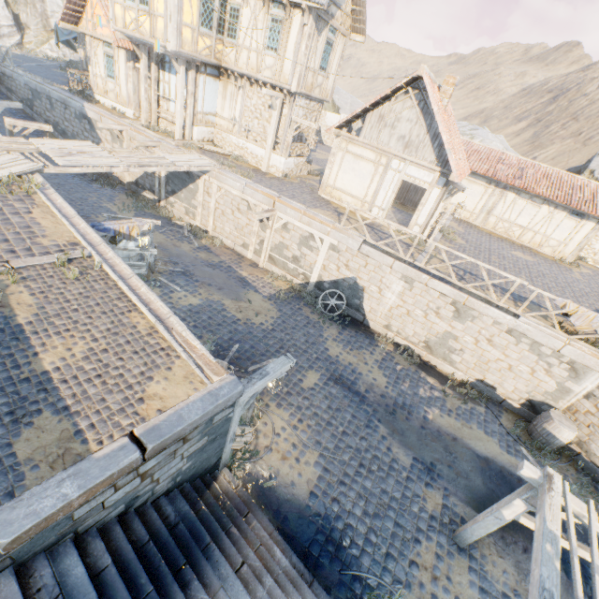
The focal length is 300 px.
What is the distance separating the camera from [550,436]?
9977 millimetres

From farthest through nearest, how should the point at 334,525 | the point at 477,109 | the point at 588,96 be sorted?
1. the point at 477,109
2. the point at 588,96
3. the point at 334,525

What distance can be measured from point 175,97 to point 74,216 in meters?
12.5

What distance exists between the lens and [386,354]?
1205 cm

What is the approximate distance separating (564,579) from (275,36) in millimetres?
21030

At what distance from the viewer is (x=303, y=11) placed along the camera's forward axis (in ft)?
40.8

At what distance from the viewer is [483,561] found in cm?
696

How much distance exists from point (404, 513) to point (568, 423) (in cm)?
703

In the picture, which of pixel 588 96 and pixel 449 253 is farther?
pixel 588 96

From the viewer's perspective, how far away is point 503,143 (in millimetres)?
34031

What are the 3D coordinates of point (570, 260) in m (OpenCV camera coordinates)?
(17.05, -2.44, 18.84)

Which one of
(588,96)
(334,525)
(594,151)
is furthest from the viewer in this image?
(588,96)

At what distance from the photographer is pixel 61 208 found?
791 centimetres

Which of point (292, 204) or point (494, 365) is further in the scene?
point (292, 204)

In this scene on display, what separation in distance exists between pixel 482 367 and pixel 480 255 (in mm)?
6525

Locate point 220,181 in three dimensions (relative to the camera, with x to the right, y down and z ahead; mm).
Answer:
(-3753, -5618, 14211)

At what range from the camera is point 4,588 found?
3129 millimetres

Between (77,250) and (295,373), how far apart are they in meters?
6.82

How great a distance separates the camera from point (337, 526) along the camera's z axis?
6711 millimetres

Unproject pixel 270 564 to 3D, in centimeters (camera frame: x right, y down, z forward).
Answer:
(-52, 482, 544)

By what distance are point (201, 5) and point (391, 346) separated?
17.0 m

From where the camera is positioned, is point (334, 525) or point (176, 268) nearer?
point (334, 525)

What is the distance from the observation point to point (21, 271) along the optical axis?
19.0 feet
